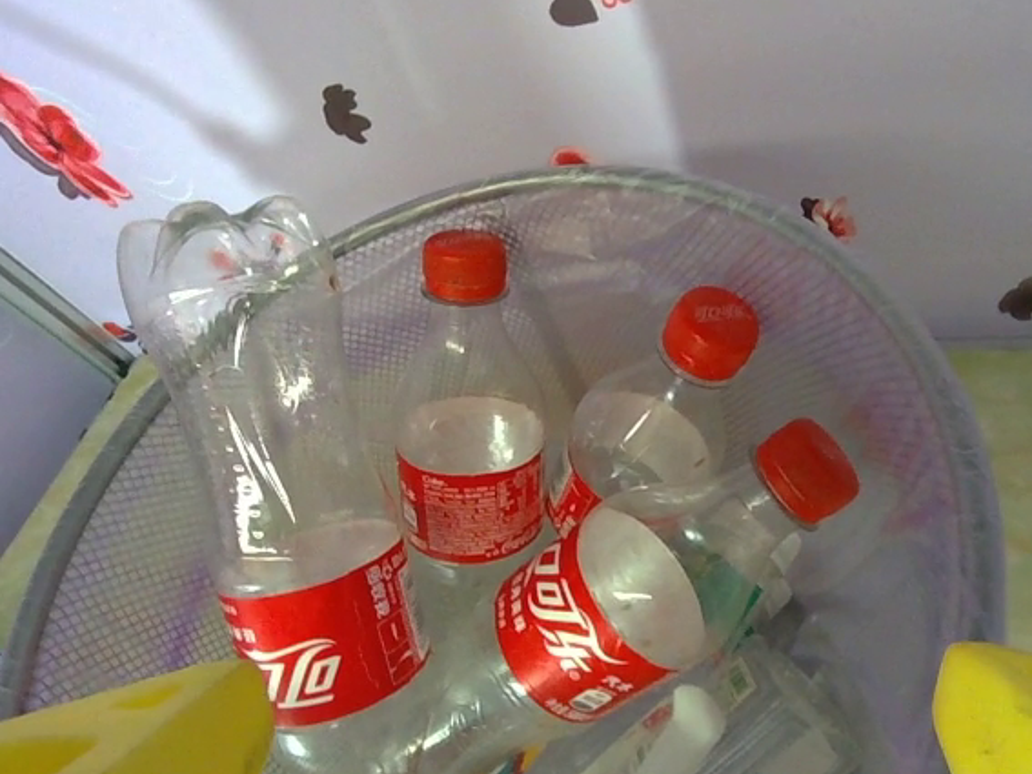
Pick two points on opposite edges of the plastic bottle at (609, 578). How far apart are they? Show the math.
True size ≈ 5.7 cm
Opposite edges: (579, 524), (665, 678)
Size in the image = √((665 − 579)² + (678 − 524)²) = 176 px
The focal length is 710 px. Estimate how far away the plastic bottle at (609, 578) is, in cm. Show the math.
Distance from the camera = focal length × true size / size in the image = 710 × 5.7 / 176 = 23.0 cm
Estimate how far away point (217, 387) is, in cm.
21.1
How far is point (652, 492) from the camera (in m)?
0.24
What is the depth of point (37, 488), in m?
0.74
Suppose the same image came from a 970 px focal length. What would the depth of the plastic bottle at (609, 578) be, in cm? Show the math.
Distance from the camera = focal length × true size / size in the image = 970 × 5.7 / 176 = 31.4 cm
